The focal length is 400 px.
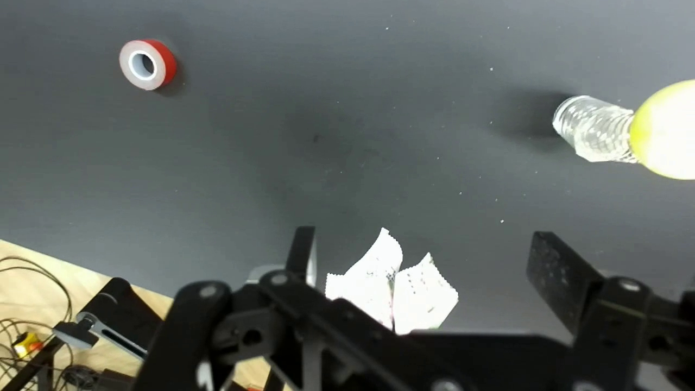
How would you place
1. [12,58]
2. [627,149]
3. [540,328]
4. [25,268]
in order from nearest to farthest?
[627,149] → [12,58] → [540,328] → [25,268]

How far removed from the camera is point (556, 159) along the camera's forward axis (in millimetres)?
474

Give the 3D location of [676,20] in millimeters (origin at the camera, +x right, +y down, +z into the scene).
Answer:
(328, -178, 401)

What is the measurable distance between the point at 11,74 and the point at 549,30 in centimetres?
61.8

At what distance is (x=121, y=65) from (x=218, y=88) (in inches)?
4.06

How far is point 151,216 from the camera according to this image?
1.837 feet

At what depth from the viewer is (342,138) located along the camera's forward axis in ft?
1.588

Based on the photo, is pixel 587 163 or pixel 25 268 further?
pixel 25 268

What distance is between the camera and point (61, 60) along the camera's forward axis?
46.8cm

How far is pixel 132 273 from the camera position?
612 mm

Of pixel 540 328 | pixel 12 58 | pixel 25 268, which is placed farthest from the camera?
pixel 25 268

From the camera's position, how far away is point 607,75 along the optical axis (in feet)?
1.406

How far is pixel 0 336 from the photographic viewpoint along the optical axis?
180.2 centimetres

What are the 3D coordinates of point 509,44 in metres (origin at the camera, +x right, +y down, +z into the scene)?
(0.169, -0.162, 0.423)

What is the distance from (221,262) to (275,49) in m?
0.316

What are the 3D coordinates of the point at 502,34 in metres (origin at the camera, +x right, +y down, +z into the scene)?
(0.161, -0.171, 0.419)

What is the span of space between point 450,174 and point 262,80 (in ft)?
0.827

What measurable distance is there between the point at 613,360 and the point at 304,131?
434 mm

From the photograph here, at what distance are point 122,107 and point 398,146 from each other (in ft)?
1.118

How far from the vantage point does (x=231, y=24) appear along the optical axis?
43.5 centimetres

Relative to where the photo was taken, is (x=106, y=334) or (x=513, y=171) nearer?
(x=106, y=334)

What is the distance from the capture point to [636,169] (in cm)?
47.2

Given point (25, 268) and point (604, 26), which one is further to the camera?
point (25, 268)
